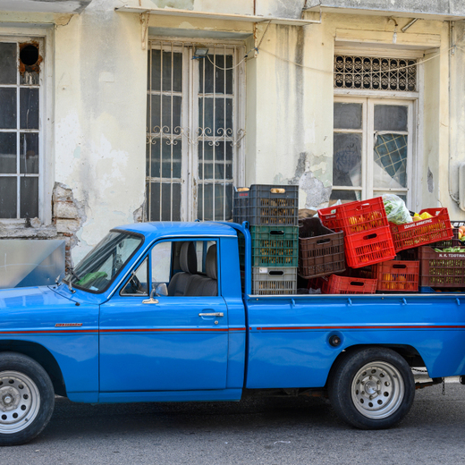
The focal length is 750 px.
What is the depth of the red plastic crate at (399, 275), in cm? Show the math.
Endpoints: (374, 275), (418, 275)
Physical size: about 38.4 cm
Size in the image = 418 - 374 = 44 px
Distance = focal length * physical size / size in the image = 750 * 38.4 / 44 = 654.5 cm
